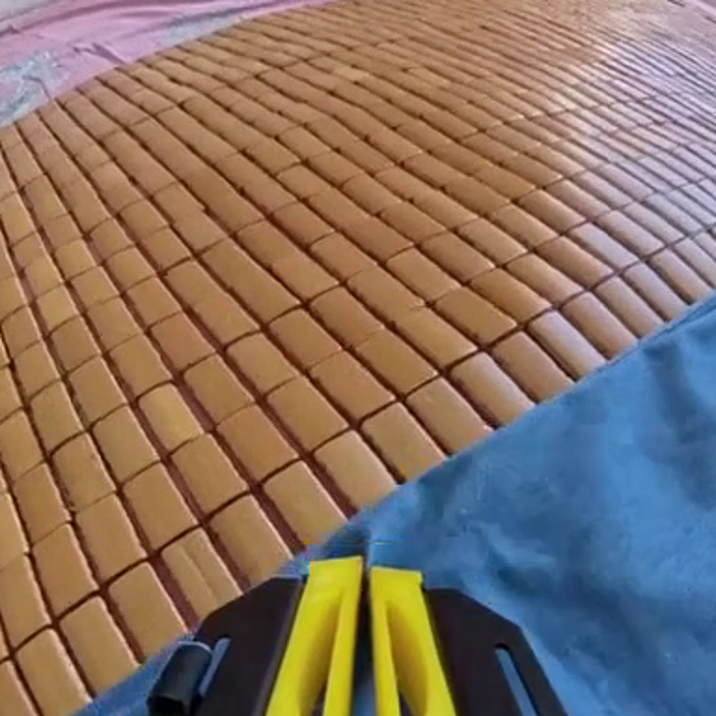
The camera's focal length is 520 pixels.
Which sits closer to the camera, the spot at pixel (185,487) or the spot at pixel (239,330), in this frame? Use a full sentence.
Of the two, the spot at pixel (185,487) and the spot at pixel (239,330), the one nearest the camera is the spot at pixel (185,487).
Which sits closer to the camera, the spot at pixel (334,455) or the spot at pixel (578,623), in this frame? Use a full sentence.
Of the two, the spot at pixel (334,455) and the spot at pixel (578,623), the one nearest the camera is the spot at pixel (578,623).
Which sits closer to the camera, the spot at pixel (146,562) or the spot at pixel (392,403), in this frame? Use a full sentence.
Of the two, the spot at pixel (146,562) and the spot at pixel (392,403), the one nearest the camera is the spot at pixel (146,562).
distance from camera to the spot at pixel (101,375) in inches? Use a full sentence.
The camera is separated from the spot at pixel (101,375) by 11.7 inches.
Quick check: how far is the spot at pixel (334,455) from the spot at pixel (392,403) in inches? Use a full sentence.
The vector from the spot at pixel (334,455) to the spot at pixel (392,403) has a length of 1.6 inches.
